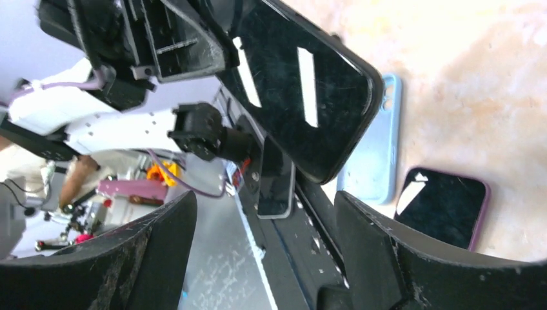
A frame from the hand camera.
Estimate the distance between the fingertips and the light blue phone case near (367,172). Reply in plain English.

Around 209 millimeters to the light blue phone case.

